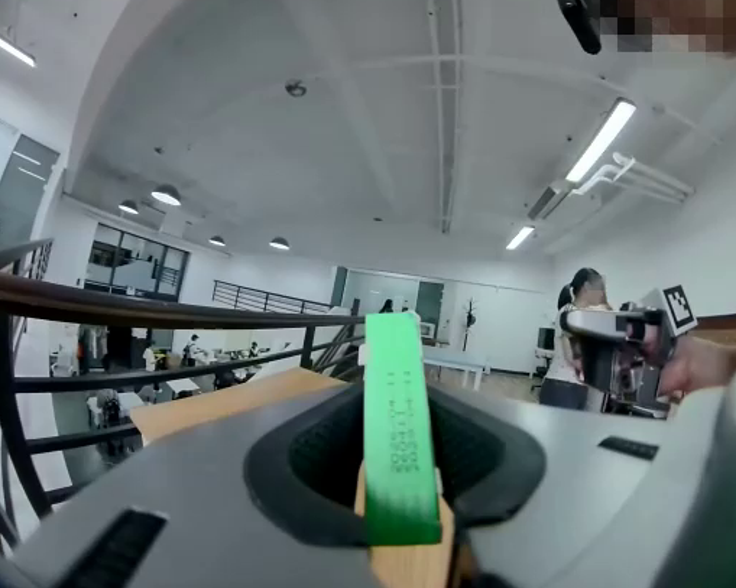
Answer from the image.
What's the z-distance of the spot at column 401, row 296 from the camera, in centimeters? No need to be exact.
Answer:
616 centimeters
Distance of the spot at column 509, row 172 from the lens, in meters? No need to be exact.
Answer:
2.69 meters
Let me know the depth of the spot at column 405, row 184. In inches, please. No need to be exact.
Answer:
155 inches
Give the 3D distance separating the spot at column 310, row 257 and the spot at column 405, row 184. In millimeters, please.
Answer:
3635 millimeters
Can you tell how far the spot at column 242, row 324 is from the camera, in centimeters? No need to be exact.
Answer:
90 centimeters
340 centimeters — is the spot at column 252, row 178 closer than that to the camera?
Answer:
No
